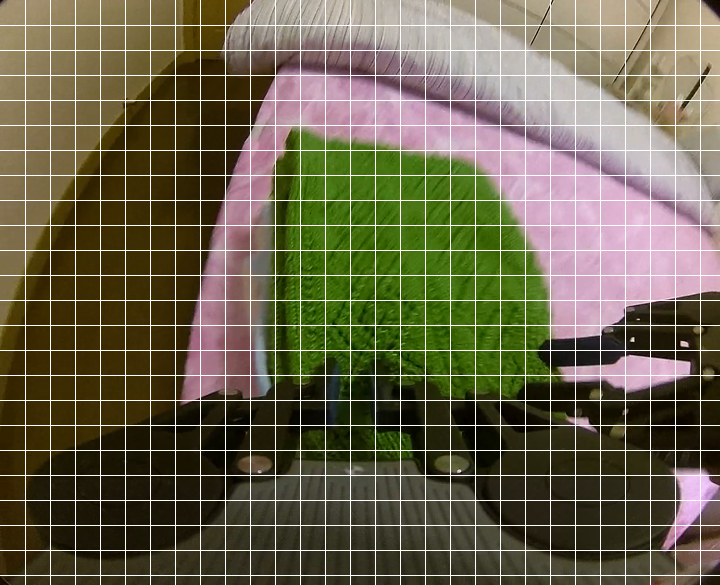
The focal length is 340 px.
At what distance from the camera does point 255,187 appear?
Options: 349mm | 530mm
349mm
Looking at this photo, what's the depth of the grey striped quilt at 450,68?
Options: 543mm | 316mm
543mm
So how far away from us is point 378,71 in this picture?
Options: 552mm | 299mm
552mm
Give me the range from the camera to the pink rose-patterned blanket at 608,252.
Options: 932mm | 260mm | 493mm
493mm
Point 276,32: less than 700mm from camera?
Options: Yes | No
Yes
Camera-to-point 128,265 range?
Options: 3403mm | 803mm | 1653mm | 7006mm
803mm
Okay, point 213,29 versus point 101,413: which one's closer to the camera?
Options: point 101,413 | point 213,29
point 101,413
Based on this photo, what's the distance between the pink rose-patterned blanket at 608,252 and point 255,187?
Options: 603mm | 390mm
603mm
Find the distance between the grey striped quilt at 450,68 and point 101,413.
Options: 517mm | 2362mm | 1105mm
1105mm
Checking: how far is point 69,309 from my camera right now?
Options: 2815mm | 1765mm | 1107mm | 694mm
694mm
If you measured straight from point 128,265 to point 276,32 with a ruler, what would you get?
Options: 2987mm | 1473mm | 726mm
726mm
